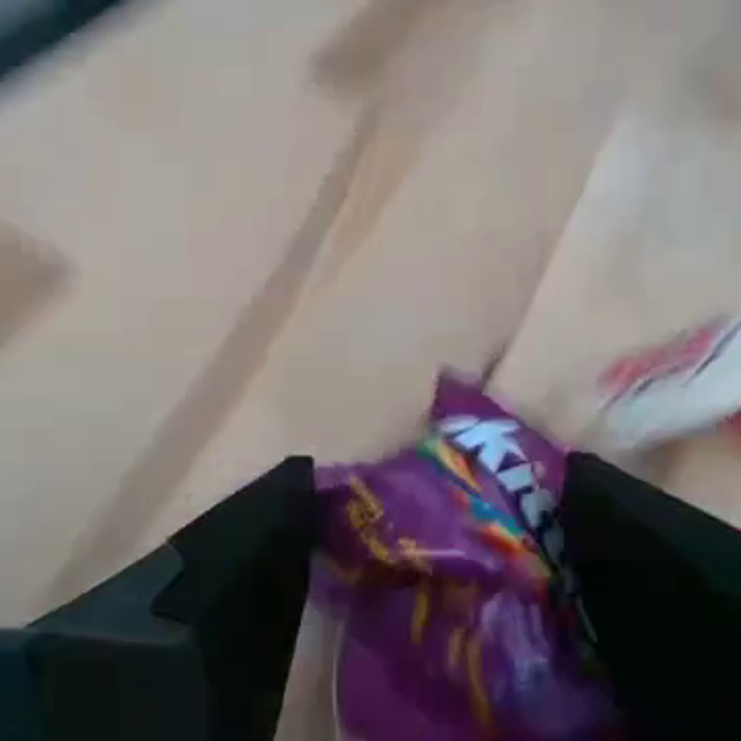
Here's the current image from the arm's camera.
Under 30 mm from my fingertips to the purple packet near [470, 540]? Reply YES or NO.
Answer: YES
